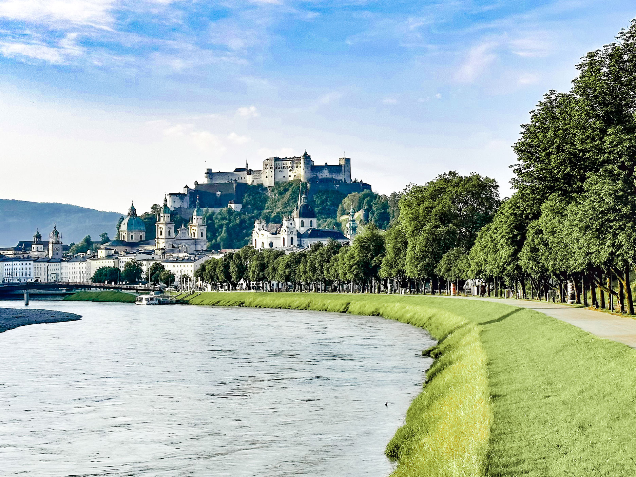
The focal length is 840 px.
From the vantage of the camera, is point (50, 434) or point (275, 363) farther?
point (275, 363)

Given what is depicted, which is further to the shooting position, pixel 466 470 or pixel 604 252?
pixel 604 252

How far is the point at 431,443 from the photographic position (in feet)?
62.5

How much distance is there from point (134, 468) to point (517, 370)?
1223 cm

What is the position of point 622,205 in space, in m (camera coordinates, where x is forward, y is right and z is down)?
(38.01, 13.82, -1.48)

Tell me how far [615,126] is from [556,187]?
911cm

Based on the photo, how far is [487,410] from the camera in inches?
799

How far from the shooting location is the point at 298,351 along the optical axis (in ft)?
155

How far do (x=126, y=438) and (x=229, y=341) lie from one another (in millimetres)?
33018

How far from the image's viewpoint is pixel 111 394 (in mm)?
31308

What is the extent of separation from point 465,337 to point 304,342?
13.6m

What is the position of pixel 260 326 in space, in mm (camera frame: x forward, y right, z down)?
(73112, -5033, 7654)

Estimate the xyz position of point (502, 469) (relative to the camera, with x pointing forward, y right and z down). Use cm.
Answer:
(1508, 332, 415)

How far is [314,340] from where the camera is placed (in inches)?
2164

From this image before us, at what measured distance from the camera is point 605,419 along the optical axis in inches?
654

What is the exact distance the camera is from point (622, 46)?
42573 millimetres

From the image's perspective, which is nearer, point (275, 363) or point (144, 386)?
point (144, 386)

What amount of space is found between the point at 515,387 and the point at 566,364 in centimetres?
210

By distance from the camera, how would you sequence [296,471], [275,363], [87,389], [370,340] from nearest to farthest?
[296,471] < [87,389] < [275,363] < [370,340]

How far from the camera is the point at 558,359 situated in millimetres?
25472

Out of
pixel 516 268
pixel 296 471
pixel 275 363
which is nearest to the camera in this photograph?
pixel 296 471

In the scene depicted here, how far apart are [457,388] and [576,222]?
66.2ft

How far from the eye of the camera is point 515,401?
21.0 metres
